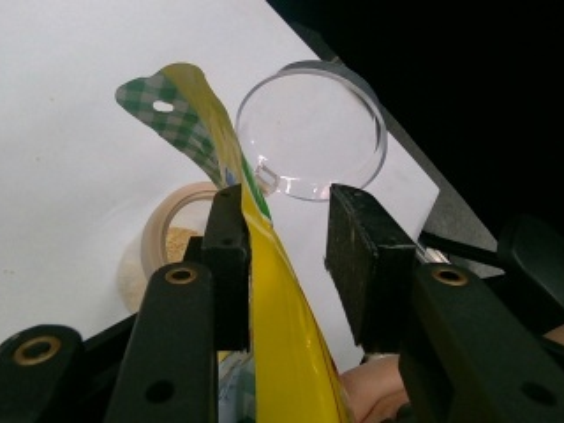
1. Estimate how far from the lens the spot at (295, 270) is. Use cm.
34.7
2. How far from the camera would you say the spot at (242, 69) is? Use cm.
39.3
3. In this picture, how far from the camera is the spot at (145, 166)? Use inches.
11.9
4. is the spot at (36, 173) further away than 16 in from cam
no
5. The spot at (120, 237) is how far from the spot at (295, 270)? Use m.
0.154
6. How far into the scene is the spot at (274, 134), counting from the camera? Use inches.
8.5
